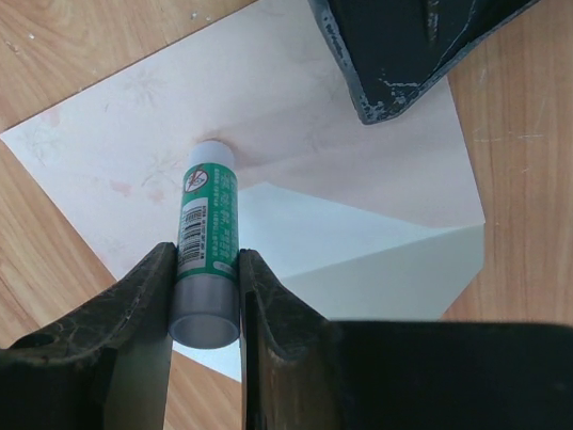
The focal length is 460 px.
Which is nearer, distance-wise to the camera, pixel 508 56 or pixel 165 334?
pixel 165 334

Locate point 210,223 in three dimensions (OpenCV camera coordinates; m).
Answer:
(-0.023, 0.003, 0.137)

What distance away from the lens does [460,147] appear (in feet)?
0.57

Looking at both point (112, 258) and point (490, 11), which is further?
point (112, 258)

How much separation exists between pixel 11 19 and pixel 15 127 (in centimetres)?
4.3

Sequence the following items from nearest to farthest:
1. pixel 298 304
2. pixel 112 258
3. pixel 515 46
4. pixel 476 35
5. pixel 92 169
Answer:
1. pixel 298 304
2. pixel 476 35
3. pixel 515 46
4. pixel 92 169
5. pixel 112 258

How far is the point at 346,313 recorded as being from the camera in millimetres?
218

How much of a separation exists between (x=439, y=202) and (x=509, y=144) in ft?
0.10

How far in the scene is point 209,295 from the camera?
120 millimetres

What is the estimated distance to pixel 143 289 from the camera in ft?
0.34

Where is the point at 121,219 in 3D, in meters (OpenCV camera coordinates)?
(-0.073, 0.002, 0.195)

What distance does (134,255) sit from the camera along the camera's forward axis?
206 mm

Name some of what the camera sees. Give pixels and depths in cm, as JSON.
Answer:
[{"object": "pinkish envelope", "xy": [288, 108], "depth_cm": 16.5}, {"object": "green glue stick", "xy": [208, 219], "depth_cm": 13.9}]

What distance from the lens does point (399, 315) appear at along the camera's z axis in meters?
0.23

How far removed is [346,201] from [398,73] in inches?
2.61

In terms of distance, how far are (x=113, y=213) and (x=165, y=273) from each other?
0.277 feet

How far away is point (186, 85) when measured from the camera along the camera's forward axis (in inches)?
6.28

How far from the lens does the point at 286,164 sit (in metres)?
0.18
